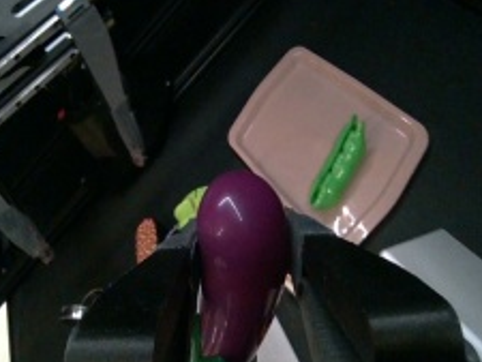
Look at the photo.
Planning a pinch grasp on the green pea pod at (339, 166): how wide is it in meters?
0.03 m.
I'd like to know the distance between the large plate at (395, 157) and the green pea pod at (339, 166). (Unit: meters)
0.06 m.
